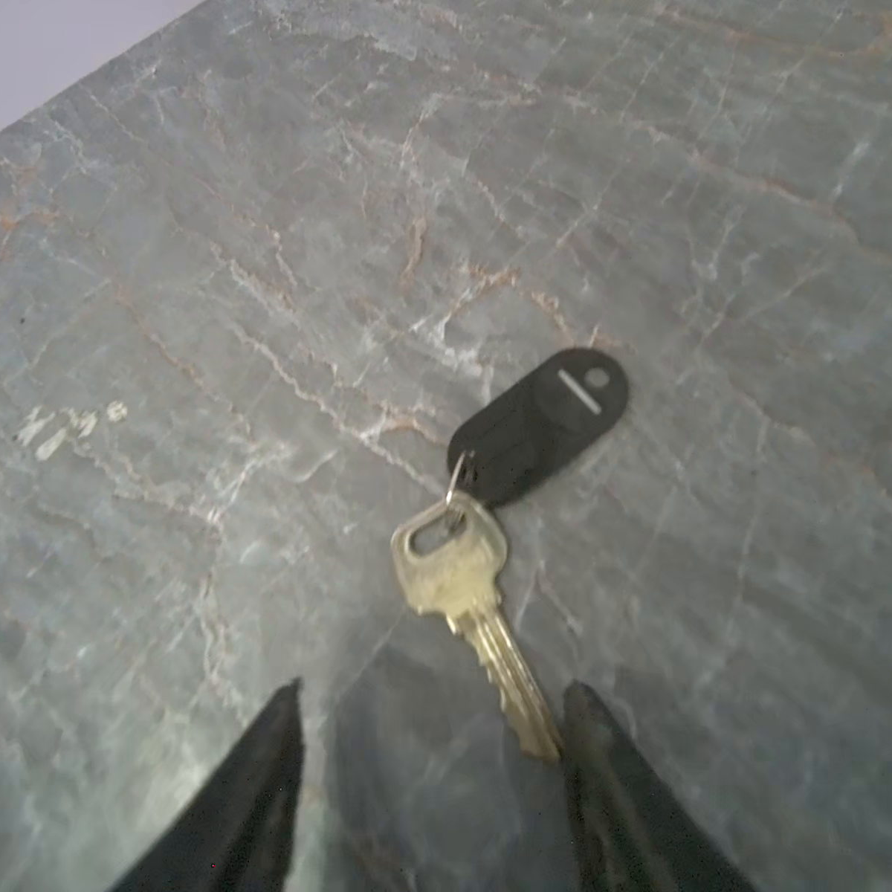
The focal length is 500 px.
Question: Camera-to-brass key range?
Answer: 11.2 cm.

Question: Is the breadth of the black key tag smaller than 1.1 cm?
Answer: No.

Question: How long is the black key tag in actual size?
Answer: 4.8 cm.

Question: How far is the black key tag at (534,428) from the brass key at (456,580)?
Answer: 3.8 cm.

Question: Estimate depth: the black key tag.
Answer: 12.1 cm.

